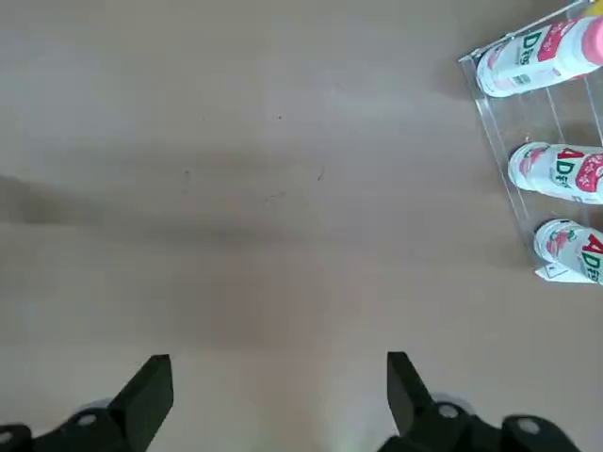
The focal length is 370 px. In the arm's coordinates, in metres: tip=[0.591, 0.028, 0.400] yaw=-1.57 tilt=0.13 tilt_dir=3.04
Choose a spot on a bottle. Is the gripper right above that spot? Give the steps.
Bottle: at (560, 52)
Where the gripper would land: (301, 200)
Error right in the picture: about 0.243 m
Error up in the picture: about 0.165 m
Picture right, in the arm's axes = (cos(yaw), sin(yaw)) = (cos(-1.57), sin(-1.57)) = (0.001, -1.000)
Picture up, in the arm's axes = (-sin(yaw), cos(yaw)) = (1.000, 0.001)
Move = error right * picture right + error up * picture up = 0.243 * (0.001, -1.000) + 0.165 * (1.000, 0.001) = (0.165, -0.243) m
New position = tip + move = (0.591, 0.028) + (0.165, -0.243) = (0.756, -0.215) m
Distance to move = sqrt(0.165^2 + (-0.243)^2) = 0.294 m
Lined up (within 0.02 m)? 0.294 >= 0.02, so no
